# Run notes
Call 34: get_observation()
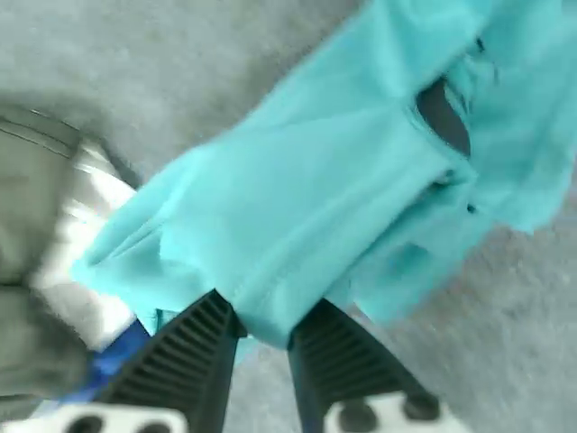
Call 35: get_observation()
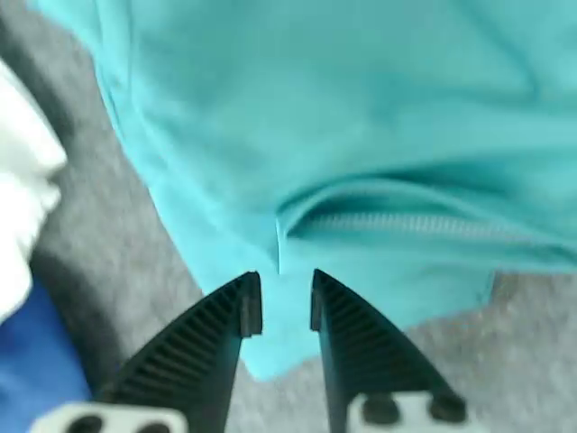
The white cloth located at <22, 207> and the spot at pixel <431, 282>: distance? Around 15.6cm.
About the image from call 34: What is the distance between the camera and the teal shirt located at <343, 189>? Roughly 12.2cm.
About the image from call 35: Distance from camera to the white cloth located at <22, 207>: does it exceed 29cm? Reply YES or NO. NO
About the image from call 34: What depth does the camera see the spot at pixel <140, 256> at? Looks like 15.0cm.
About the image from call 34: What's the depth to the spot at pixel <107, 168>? 25.1cm, roughly.
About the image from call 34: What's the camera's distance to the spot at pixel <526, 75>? Depth: 17.7cm.
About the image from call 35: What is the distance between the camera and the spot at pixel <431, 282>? 17.5cm from the camera.
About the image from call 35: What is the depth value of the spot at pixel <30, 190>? Approximately 13.0cm.
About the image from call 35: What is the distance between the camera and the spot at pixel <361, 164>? About 15.2cm.
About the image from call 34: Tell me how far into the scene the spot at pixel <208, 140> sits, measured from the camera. Estimated at 25.6cm.
